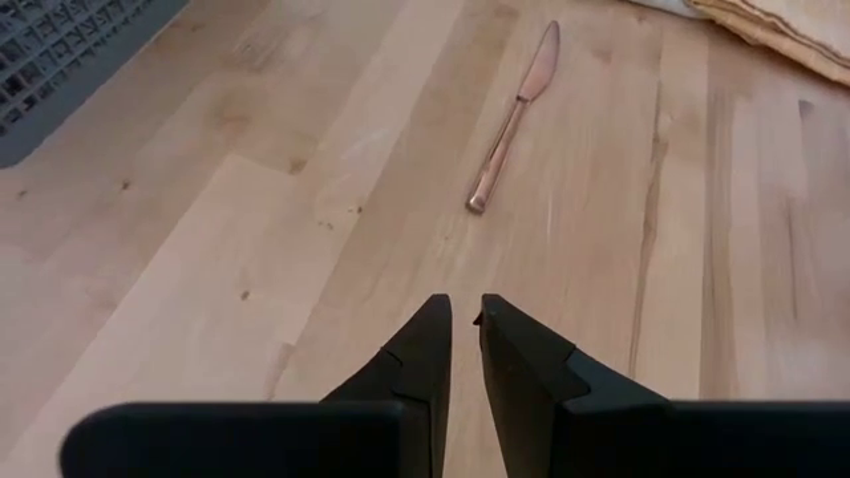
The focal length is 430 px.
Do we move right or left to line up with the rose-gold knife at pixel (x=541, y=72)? Right.
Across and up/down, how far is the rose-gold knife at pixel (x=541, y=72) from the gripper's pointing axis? 85 millimeters to the right, then 68 millimeters up.
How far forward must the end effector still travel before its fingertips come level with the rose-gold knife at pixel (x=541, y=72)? 299 millimeters.
